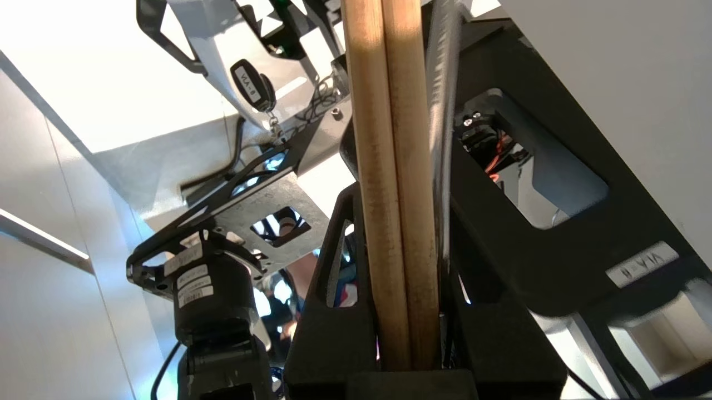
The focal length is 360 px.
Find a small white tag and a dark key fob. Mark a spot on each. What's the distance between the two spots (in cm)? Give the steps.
Small white tag: at (641, 260), depth ≈ 21.9 cm
Dark key fob: at (252, 84), depth ≈ 38.7 cm
Offset in the image plane ≈ 32.8 cm
Depth offset = 38.7 − 21.9 = 16.8 cm
Distance = √(offset in the image plane² + depth offset²) = √(32.8² + 16.8²) = 36.9 cm
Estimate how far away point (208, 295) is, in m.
0.37
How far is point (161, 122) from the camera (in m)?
0.99
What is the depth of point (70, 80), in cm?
76.4
